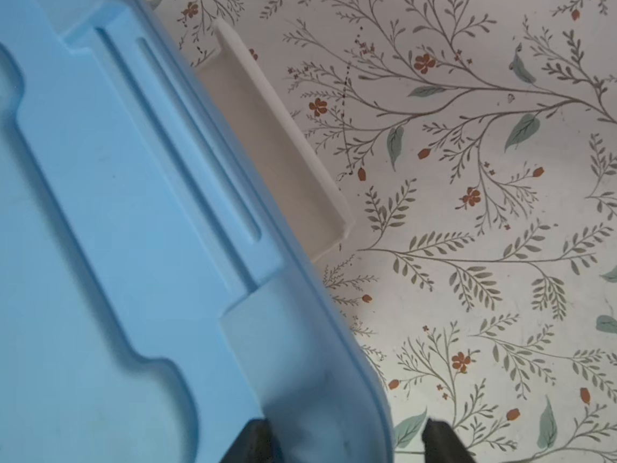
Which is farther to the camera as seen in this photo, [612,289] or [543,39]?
[543,39]

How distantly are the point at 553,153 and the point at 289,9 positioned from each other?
0.786ft

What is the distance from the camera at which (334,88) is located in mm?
295

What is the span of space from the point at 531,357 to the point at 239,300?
9.22 inches

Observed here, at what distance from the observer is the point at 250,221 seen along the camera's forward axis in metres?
0.103

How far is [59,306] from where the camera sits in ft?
0.373

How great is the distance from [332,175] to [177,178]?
0.190 metres

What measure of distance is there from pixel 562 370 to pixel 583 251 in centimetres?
8.0

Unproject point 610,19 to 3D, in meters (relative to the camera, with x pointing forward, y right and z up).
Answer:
(0.251, 0.230, 0.151)

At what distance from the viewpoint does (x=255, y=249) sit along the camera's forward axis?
101mm

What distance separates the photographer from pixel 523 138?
256 mm

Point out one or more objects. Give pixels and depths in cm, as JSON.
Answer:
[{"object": "lid", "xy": [4, 202], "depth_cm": 12.2}]

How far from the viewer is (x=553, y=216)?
0.804 ft

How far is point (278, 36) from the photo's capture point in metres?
0.311

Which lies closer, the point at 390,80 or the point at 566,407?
the point at 566,407

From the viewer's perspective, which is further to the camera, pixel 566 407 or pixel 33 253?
pixel 566 407

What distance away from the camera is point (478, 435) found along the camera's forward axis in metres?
0.241

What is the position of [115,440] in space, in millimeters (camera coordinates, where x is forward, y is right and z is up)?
(105, -52, -54)
